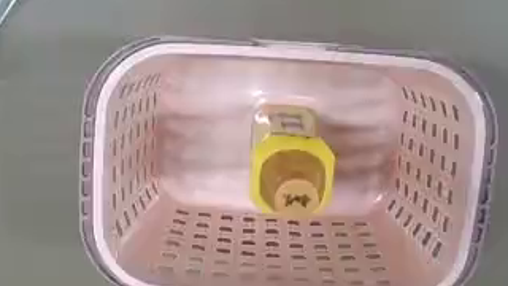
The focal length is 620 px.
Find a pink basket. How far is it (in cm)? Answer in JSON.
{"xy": [175, 228], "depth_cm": 57.5}
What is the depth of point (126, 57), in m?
0.436
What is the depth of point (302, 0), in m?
0.598
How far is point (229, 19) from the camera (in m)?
0.602
